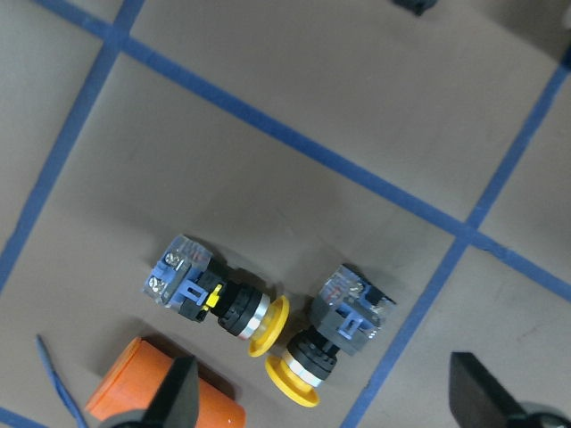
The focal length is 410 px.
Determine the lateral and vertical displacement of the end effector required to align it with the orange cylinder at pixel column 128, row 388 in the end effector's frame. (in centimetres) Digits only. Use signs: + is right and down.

(-9.7, 4.0)

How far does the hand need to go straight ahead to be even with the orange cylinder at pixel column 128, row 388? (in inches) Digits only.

2.1

